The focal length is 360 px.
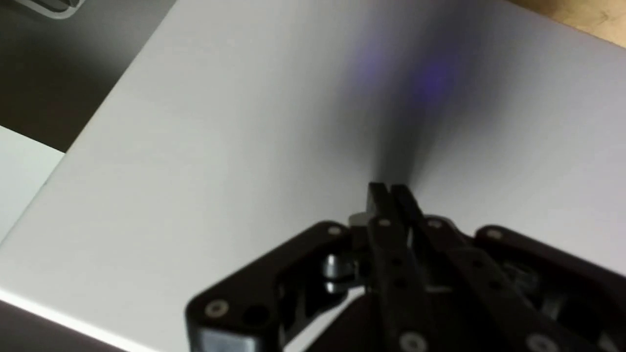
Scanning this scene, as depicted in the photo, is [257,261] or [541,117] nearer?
[257,261]

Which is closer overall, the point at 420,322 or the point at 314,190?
the point at 420,322

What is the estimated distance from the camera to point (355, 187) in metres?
0.18

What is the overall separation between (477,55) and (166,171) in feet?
0.56

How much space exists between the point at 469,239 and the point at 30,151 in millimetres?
840

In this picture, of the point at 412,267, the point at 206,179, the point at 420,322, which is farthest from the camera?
the point at 206,179

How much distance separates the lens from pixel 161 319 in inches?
6.77

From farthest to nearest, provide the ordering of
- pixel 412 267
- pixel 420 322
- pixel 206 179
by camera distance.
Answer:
pixel 206 179, pixel 412 267, pixel 420 322

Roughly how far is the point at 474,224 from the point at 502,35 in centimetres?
10.2

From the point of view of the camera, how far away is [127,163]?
7.01 inches

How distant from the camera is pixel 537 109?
191 millimetres

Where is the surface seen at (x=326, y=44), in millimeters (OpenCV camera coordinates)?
(6, -70, 188)

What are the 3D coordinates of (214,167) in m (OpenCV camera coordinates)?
(-0.051, -0.005, 0.182)

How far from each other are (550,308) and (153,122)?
0.589 ft

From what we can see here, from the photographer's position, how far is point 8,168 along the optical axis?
0.69m

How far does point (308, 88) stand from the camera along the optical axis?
187 mm

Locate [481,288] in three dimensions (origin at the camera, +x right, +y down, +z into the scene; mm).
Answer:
(41, 27, 88)

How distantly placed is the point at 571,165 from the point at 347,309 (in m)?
0.17

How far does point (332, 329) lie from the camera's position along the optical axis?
8.3 cm

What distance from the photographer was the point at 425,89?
0.622ft

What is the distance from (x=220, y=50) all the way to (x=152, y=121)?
0.164 ft

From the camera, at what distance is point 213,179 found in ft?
0.59

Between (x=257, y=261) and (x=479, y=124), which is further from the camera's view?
(x=479, y=124)
